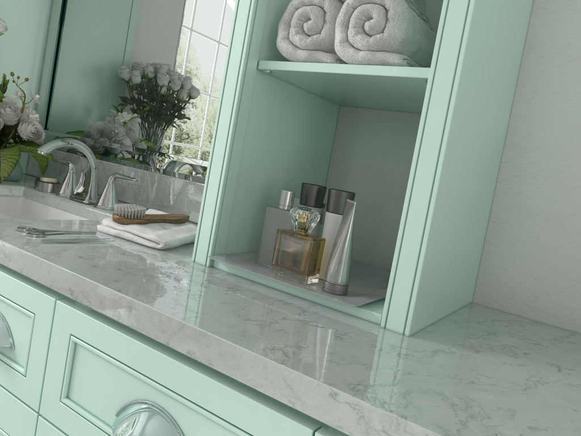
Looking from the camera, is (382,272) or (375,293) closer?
(375,293)

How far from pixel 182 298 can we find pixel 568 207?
2.76 feet

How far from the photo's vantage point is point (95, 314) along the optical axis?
2.78 ft

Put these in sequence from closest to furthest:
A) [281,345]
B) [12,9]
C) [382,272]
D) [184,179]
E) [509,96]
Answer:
1. [281,345]
2. [509,96]
3. [382,272]
4. [184,179]
5. [12,9]

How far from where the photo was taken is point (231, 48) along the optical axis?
107 centimetres

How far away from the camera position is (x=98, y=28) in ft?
6.62

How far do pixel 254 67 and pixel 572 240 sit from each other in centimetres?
78

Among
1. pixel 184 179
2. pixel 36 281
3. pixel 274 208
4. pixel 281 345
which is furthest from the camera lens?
pixel 274 208

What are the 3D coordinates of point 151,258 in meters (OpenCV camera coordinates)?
(-0.29, 0.13, 1.06)

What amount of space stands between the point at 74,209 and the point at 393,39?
1.21m

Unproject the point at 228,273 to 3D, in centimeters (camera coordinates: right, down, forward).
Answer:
(-13, 16, 104)

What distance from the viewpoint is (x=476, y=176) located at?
1014 mm

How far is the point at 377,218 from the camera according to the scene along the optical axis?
4.39 ft

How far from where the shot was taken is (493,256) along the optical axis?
117 cm

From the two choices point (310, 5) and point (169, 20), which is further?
point (169, 20)

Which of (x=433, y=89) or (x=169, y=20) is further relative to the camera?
(x=169, y=20)

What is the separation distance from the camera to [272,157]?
46.8 inches

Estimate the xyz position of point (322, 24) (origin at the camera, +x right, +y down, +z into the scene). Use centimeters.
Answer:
(6, -35, 101)

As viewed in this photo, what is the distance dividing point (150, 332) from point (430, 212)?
48cm

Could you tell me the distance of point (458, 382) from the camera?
0.67 metres

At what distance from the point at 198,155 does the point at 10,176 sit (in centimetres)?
76

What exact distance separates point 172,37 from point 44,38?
77cm

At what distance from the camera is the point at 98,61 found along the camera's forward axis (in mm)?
2009
